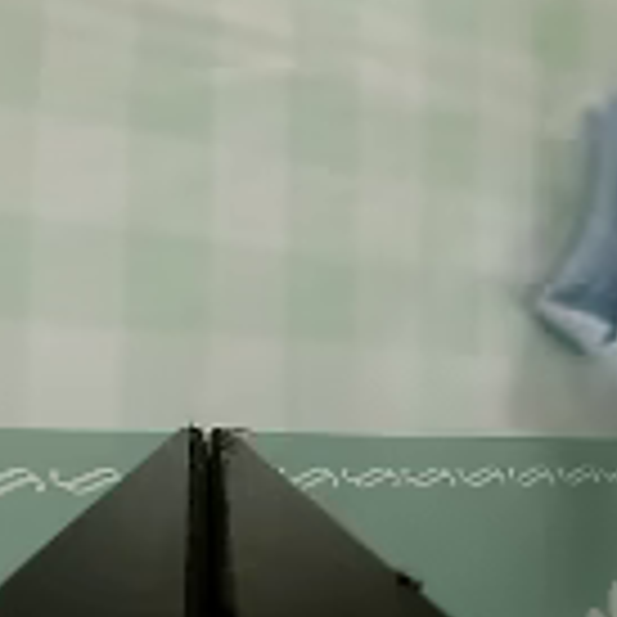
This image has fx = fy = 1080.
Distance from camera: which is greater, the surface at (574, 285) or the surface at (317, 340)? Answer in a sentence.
That's the surface at (574, 285).
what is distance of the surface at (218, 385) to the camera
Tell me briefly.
About 43.4 cm.
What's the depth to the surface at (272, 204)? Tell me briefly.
About 45.7 cm.
